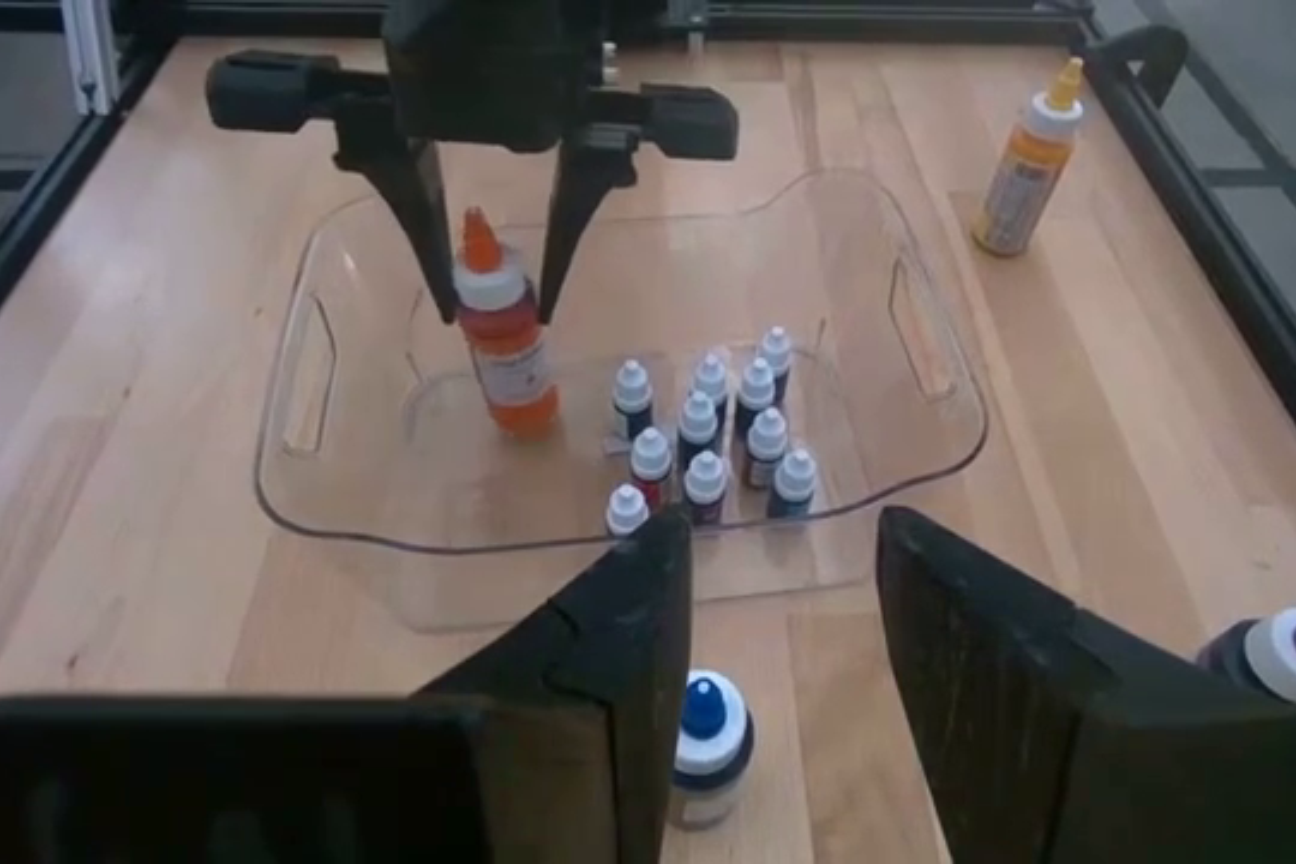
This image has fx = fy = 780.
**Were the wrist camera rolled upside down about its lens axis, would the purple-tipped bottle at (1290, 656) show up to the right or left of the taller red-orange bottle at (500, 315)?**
left

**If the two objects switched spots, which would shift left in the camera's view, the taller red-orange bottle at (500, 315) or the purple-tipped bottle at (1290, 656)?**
the purple-tipped bottle

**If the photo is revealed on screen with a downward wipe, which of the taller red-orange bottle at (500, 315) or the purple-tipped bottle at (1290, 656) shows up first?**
the taller red-orange bottle

